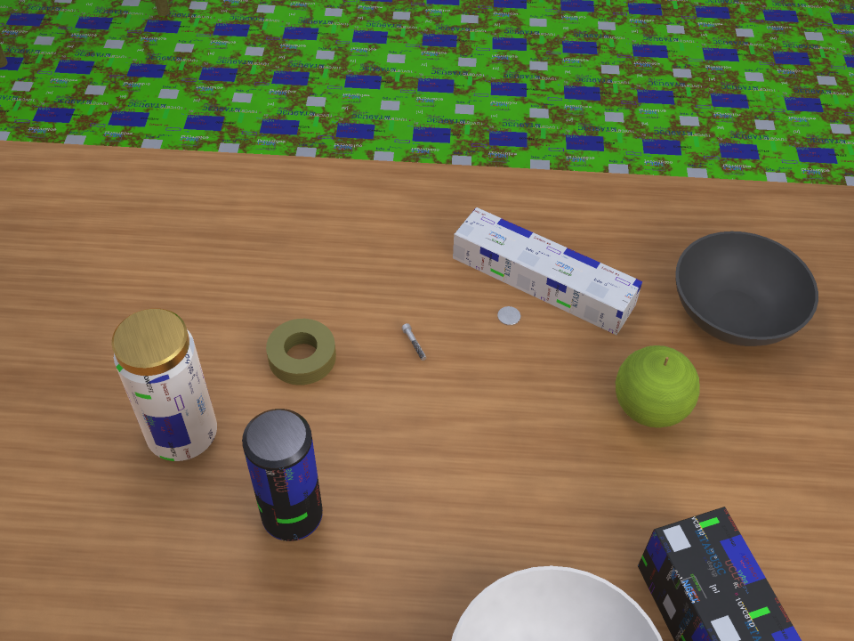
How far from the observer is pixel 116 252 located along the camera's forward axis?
104.8 cm

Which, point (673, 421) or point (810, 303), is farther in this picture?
point (810, 303)

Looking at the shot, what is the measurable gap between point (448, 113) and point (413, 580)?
1.444 metres

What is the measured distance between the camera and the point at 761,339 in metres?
0.931

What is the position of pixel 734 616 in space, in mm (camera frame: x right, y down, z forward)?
(229, 221, 742)

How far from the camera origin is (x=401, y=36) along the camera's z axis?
227.7 centimetres

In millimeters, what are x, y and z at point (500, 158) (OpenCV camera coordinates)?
(150, -330, 2034)

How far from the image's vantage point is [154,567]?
83.5 cm

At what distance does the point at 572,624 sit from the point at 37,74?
72.99 inches

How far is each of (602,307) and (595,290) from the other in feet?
0.059

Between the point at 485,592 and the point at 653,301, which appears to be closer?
the point at 485,592

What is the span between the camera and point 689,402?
2.904 feet

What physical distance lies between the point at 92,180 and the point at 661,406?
669 millimetres

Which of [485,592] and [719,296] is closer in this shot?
[485,592]

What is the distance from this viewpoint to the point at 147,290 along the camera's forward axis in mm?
1017

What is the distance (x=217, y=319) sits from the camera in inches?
39.21

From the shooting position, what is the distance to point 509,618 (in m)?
0.795
